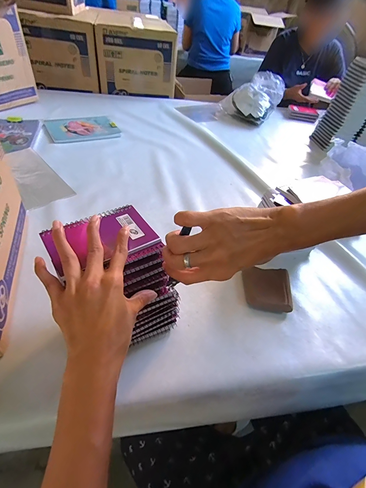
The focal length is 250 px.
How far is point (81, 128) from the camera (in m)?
0.87
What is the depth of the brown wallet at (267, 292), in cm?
46.7
